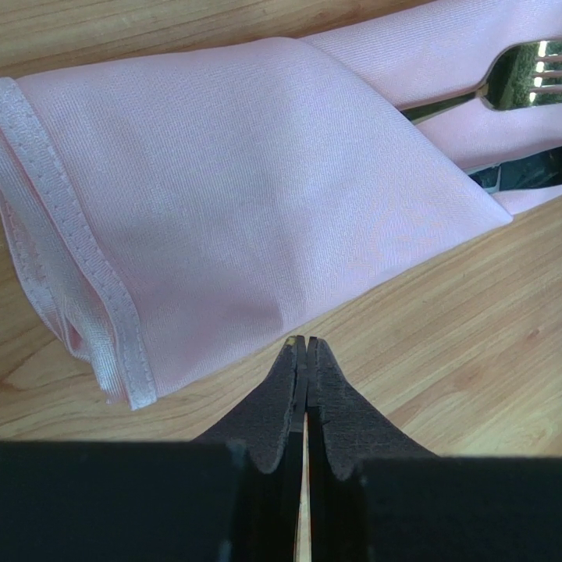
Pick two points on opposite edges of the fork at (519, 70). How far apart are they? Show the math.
Real span ~ 2.2 cm
Edge pixels: (516, 45), (524, 107)
Apparent span = sqrt((524 - 516)**2 + (107 - 45)**2) = 63 px
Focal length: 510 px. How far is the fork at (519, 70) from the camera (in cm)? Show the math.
Distance from the camera = focal length * real span / apparent span = 510 * 2.2 / 63 = 17.8 cm
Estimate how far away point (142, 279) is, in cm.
12.9
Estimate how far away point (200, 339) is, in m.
0.142
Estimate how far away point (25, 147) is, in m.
0.107
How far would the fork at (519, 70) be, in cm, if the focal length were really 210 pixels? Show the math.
Distance from the camera = focal length * real span / apparent span = 210 * 2.2 / 63 = 7.3 cm
